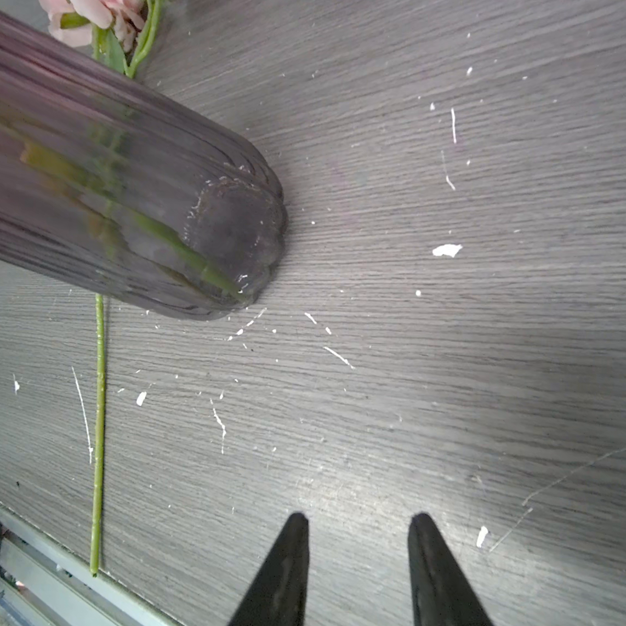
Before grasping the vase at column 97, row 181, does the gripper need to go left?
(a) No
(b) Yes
b

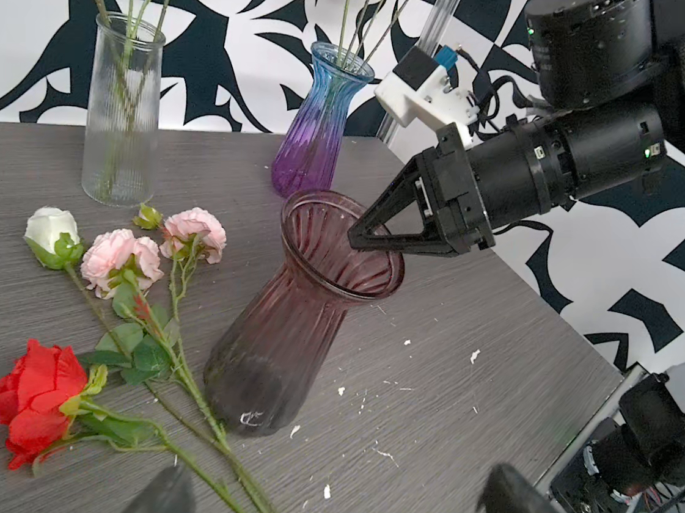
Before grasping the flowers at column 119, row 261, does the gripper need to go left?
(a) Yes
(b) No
a

